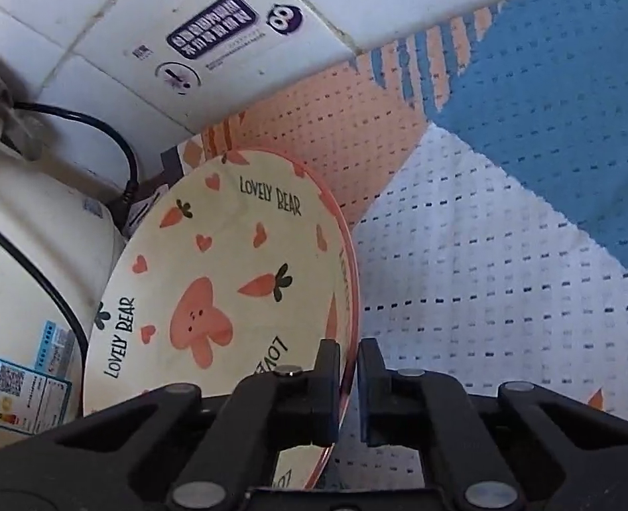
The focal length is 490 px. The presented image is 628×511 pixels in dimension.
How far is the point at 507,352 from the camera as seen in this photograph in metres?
0.148

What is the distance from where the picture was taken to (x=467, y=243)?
0.172 metres

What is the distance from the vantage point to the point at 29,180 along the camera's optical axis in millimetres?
312

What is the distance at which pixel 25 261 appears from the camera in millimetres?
265

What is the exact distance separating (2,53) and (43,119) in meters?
0.073

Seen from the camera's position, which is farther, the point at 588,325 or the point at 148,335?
the point at 148,335

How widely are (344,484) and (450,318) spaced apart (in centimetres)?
7.4

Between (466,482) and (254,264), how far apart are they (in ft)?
0.622

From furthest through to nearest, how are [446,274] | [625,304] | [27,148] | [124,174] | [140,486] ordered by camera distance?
[124,174], [27,148], [446,274], [625,304], [140,486]

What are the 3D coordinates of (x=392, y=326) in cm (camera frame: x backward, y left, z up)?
(-18.3, -2.9, -2.7)

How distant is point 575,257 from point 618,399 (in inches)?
1.88

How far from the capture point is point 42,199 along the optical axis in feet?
1.029

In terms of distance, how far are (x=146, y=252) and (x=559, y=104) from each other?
0.236m

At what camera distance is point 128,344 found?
0.280 meters

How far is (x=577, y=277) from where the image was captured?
0.457 ft

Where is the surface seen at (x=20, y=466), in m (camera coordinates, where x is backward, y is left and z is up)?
(-0.059, 0.044, -0.031)

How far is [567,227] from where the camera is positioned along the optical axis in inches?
5.79

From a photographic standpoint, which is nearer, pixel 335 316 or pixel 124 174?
pixel 335 316

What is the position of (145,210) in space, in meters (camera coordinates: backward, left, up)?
(-0.386, 0.138, 0.036)

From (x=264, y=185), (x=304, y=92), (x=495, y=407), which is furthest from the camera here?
(x=304, y=92)

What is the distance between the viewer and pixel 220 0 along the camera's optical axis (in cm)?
23.1

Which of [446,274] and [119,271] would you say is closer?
[446,274]
